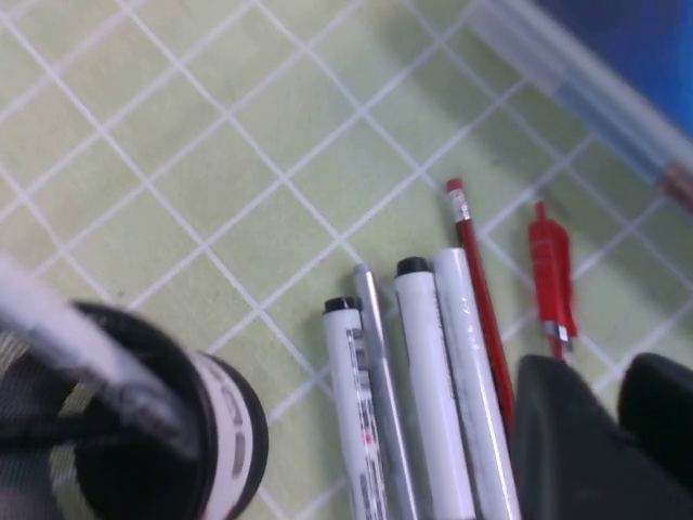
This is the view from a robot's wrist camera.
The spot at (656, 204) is 0 cm above the work surface.
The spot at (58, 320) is 11 cm above the work surface.
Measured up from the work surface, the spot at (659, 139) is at 4 cm.
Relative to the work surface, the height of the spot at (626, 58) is 5 cm.
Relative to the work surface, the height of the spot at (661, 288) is 0 cm.
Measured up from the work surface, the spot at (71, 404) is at 7 cm.
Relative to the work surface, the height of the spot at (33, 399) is 8 cm.
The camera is 28 cm above the work surface.
